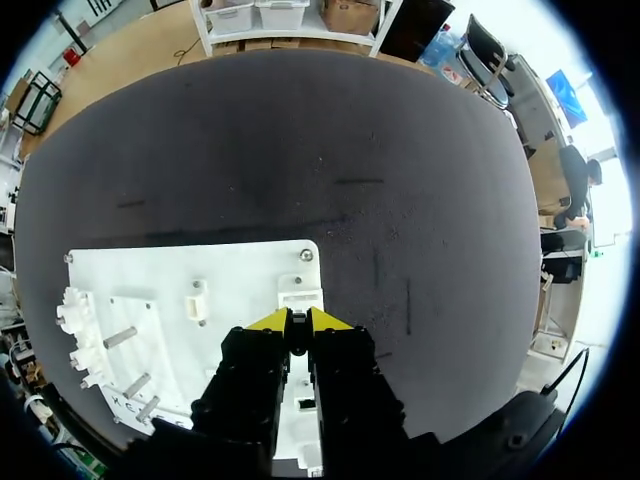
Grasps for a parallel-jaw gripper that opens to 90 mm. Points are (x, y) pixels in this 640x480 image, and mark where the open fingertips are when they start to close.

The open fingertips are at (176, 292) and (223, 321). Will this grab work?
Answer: Yes

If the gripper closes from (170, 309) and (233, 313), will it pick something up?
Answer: Yes

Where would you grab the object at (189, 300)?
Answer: [[180, 302], [219, 306]]

